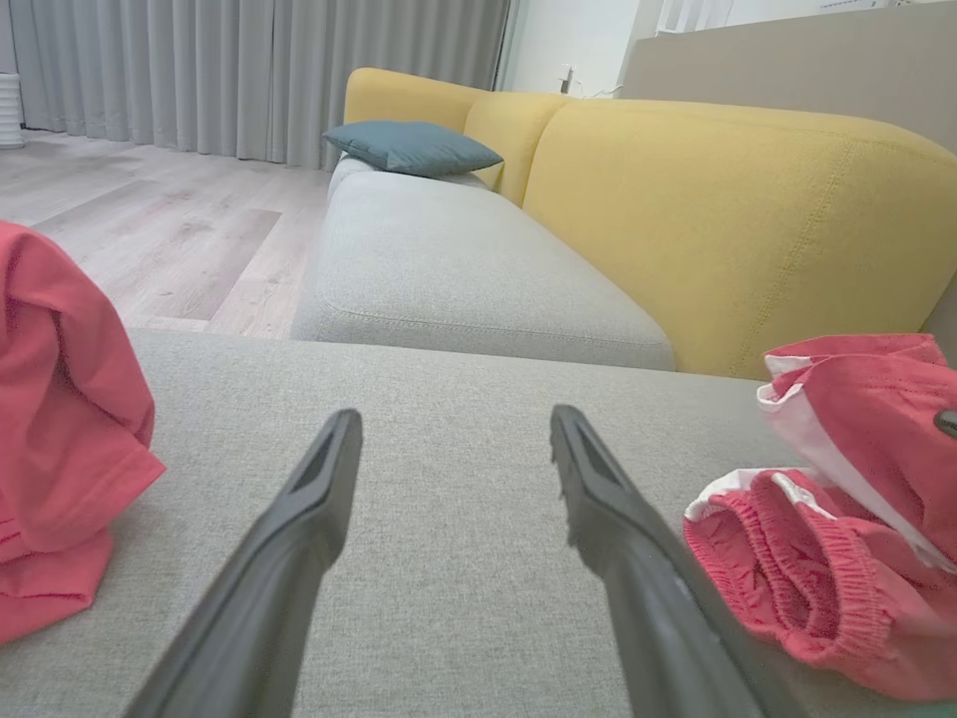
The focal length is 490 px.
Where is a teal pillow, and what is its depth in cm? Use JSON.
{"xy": [412, 146], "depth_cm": 159.3}
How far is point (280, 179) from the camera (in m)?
2.930
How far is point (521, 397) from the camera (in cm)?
41.1
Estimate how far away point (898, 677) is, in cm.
20.0
